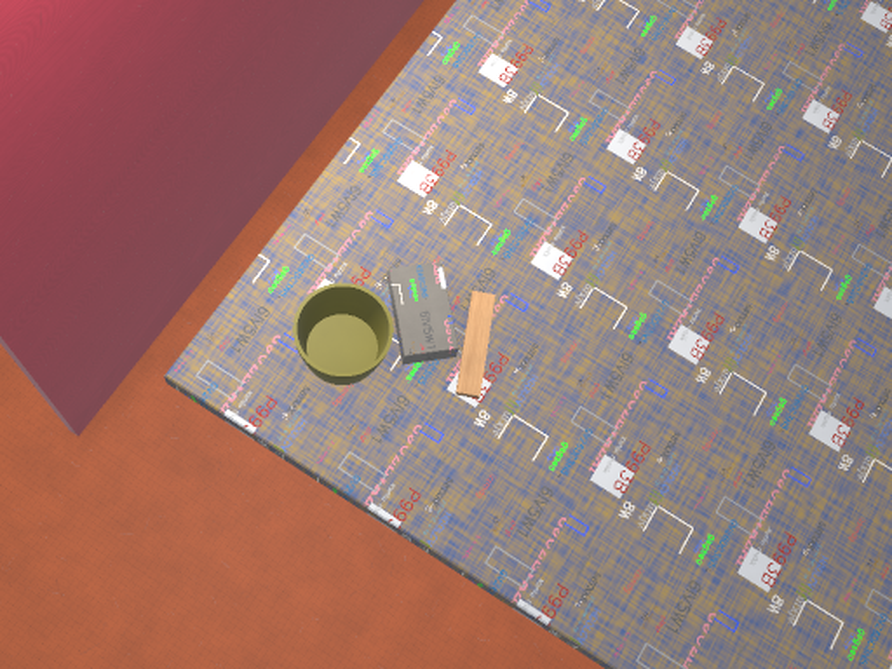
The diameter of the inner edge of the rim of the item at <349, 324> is 94 mm.
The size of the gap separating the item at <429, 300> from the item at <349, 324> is 14 mm.
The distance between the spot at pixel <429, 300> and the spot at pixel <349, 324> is 91 mm.
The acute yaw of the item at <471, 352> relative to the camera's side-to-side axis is 81°.
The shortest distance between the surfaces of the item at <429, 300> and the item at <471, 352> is 6 mm.
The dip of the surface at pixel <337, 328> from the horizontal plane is 0°.
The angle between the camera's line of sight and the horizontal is 69°.
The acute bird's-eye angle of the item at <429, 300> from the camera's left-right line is 79°.
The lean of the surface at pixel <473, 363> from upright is 90°.
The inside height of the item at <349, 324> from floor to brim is 57 mm.
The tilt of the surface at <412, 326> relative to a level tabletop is 0°.
